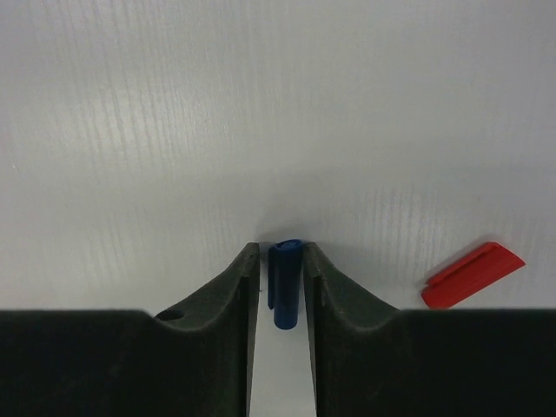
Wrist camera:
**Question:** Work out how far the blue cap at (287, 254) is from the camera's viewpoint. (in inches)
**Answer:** approximately 5.6 in

